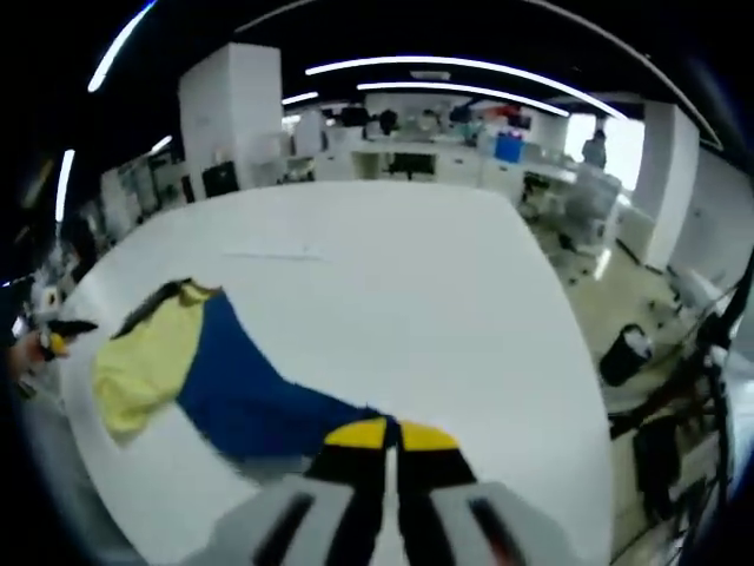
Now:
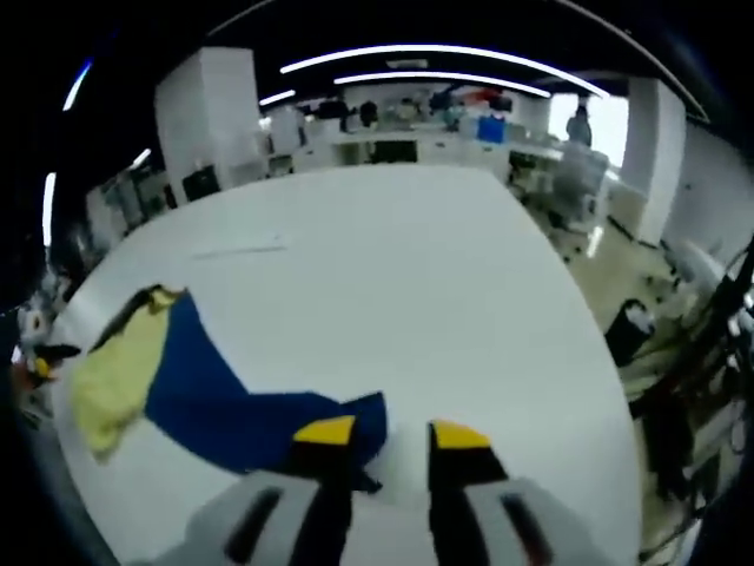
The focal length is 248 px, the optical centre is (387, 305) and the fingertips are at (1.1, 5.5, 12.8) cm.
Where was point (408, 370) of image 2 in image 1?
[415, 381]
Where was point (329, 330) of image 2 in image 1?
[354, 341]
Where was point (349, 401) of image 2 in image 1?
[364, 406]
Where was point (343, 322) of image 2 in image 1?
[366, 335]
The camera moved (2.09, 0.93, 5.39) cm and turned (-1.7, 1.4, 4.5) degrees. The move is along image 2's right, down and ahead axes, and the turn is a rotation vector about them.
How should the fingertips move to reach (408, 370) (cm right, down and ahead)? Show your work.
Same point in image 1: (415, 381)
Lens distortion: too large to triangulate
Estimated depth ≈ 20.7 cm
Right of the camera ≈ 1.8 cm
Down from the camera ≈ 5.6 cm
From the fingertips = (right, down, depth) − fingertips = (1.8, 5.6, 20.7) − (1.1, 5.5, 12.8) = (0.7, 0.1, 7.9) cm
Between the fingers? no
